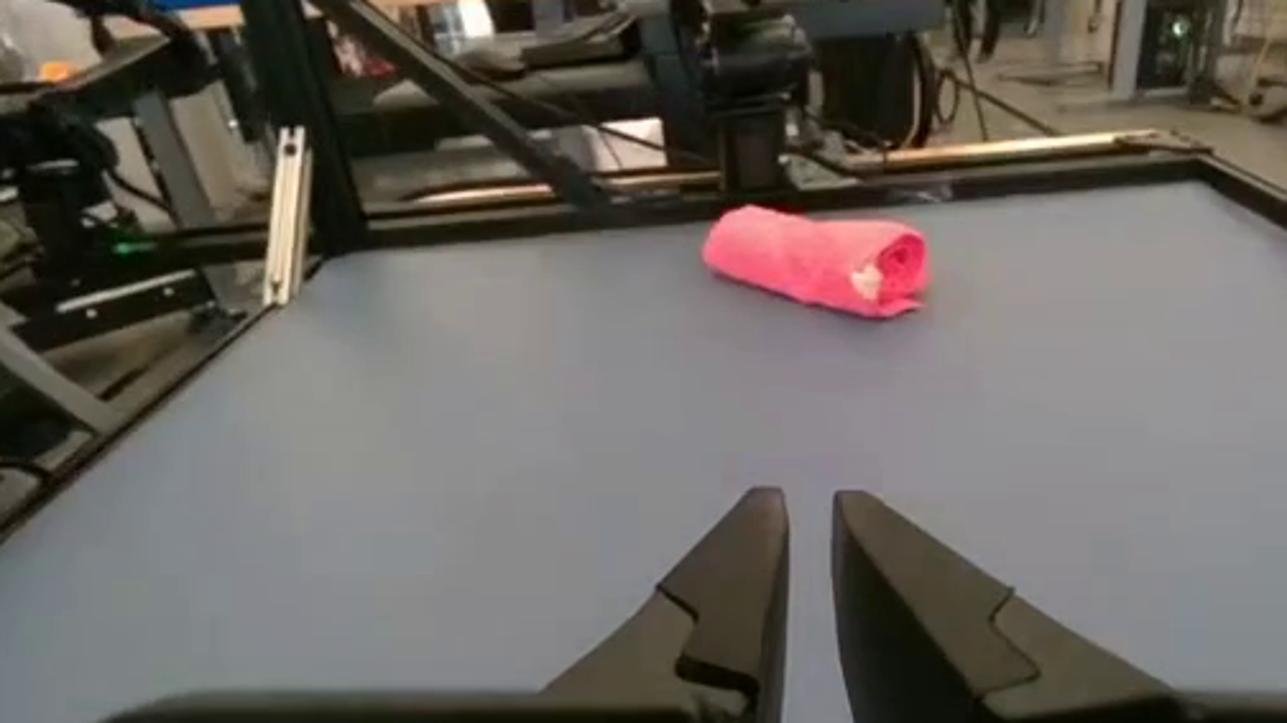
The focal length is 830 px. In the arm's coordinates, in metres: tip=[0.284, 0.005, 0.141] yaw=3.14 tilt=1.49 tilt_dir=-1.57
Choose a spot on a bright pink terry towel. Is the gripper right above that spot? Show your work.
Bright pink terry towel: at (849, 266)
Spot straight below the gripper: below the image
Offset right in the image ≈ 0.059 m
Offset up in the image ≈ 0.417 m
Image right, in the arm's axes = (cos(yaw), sin(yaw)) = (cos(3.14), sin(3.14)) = (-1.000, 0.002)
Image up, in the arm's axes = (-sin(yaw), cos(yaw)) = (-0.002, -1.000)
Move = offset right × image right + offset up × image up = 0.059 × (-1.000, 0.002) + 0.417 × (-0.002, -1.000) = (-0.060, -0.417) m
Target = tip + move = (0.284, 0.005) + (-0.060, -0.417) = (0.224, -0.412) m
Length of the move = √((-0.060)² + (-0.417)²) = 0.421 m
Lined up (within 0.02 m)? 0.421 ≥ 0.02, so no
